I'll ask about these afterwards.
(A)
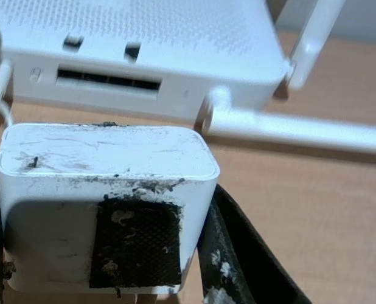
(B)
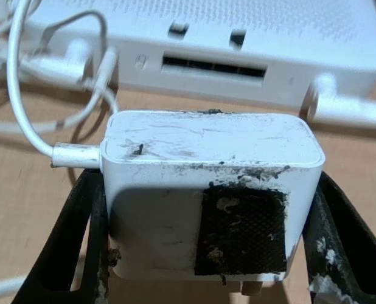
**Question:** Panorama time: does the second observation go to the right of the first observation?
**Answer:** no

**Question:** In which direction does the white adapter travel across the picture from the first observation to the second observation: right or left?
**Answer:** right

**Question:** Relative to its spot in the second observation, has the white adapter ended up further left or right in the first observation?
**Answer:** left

